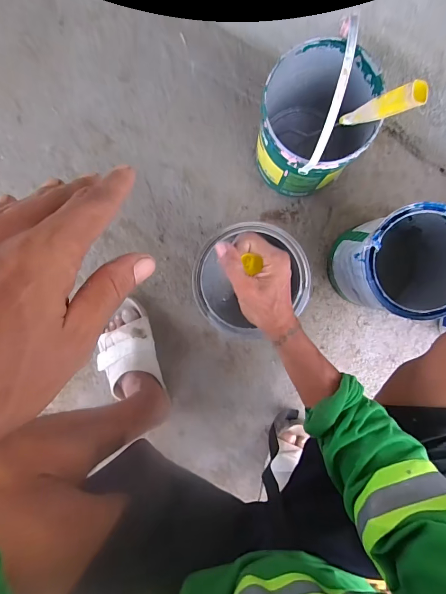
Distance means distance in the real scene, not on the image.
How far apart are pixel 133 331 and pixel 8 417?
525mm

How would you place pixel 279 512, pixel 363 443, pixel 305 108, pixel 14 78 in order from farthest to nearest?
pixel 14 78 → pixel 305 108 → pixel 279 512 → pixel 363 443

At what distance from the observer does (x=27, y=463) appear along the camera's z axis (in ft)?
0.97

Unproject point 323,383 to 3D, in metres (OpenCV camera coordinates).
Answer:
(0.108, 0.094, 0.364)

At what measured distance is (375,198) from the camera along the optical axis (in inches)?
26.67

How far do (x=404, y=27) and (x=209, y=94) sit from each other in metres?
0.35

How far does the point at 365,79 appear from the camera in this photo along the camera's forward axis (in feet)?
1.63

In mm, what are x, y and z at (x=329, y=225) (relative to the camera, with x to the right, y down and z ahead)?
(214, -144, 680)

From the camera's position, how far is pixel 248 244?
1.174ft

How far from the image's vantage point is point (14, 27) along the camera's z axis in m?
0.68

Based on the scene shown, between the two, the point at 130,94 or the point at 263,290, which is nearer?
the point at 263,290

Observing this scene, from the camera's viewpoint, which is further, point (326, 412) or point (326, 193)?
point (326, 193)

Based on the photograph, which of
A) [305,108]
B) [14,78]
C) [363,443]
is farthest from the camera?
[14,78]

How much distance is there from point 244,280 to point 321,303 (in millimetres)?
376

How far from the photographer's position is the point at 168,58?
0.68 m

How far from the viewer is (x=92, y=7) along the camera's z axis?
681mm

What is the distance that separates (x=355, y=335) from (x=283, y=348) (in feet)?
1.21

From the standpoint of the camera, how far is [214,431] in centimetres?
69.1

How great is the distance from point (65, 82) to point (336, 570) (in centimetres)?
91.3

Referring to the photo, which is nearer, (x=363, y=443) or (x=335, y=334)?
(x=363, y=443)

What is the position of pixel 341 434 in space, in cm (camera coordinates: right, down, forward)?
(12.1, 14.0, 34.4)

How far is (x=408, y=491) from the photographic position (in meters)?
0.31

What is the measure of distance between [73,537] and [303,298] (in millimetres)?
372
